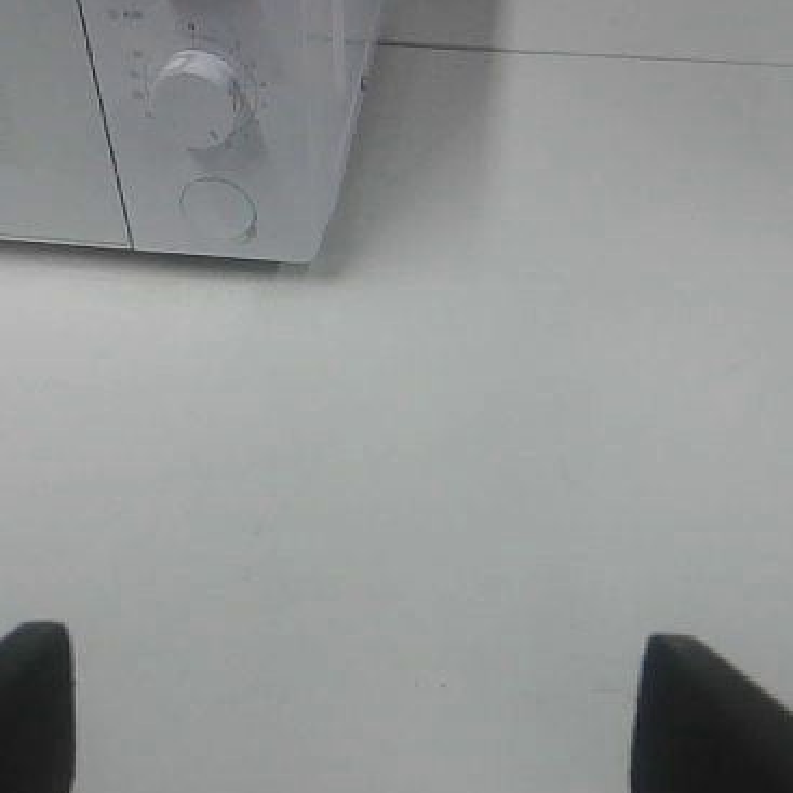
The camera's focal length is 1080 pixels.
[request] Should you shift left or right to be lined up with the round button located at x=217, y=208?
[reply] left
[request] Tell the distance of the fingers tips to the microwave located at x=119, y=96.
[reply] 38.6 centimetres
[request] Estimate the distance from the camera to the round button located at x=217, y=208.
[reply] 48.8 centimetres
